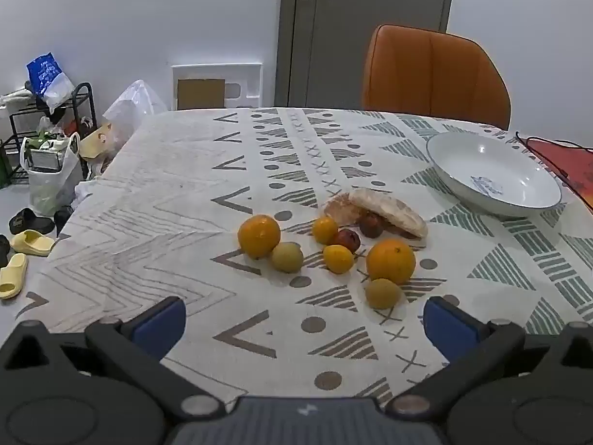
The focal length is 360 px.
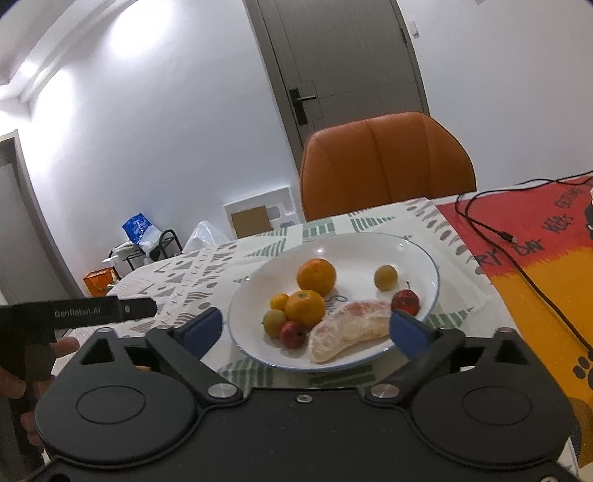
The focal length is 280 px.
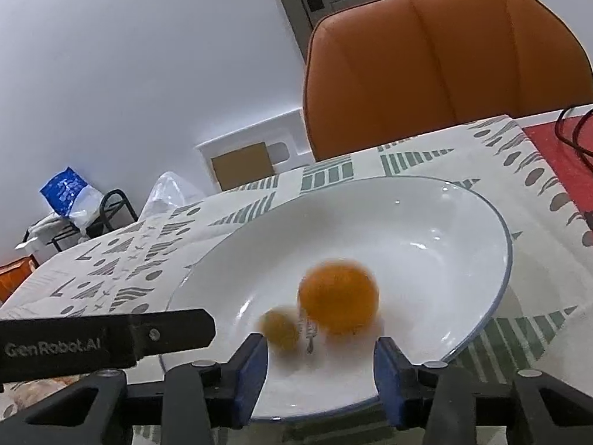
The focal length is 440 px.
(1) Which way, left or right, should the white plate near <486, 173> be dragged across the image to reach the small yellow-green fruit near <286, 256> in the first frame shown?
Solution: Left.
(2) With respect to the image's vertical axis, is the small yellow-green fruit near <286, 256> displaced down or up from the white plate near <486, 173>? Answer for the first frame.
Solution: Down.
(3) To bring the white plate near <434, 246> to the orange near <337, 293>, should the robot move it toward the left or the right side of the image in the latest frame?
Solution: Left.
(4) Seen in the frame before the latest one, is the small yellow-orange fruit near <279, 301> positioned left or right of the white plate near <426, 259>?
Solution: Left.
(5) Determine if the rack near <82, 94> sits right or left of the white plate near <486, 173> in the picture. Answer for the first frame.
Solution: Left.
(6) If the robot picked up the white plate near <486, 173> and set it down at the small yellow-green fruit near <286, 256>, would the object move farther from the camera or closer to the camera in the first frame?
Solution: Closer.
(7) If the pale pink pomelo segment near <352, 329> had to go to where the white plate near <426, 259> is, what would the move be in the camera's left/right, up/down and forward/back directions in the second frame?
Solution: 7.7 cm to the right, 5.7 cm up, 2.6 cm forward.
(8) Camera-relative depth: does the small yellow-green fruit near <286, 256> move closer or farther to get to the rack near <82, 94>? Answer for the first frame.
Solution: Farther.
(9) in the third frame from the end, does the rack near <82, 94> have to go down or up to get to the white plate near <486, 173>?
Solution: Down.
